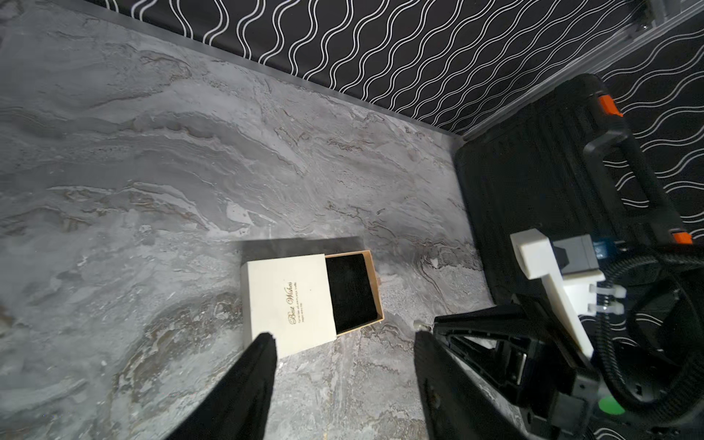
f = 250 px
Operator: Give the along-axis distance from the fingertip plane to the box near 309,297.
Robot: 142 millimeters
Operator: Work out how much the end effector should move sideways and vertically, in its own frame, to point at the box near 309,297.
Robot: 42 millimeters to the left, then 120 millimeters down
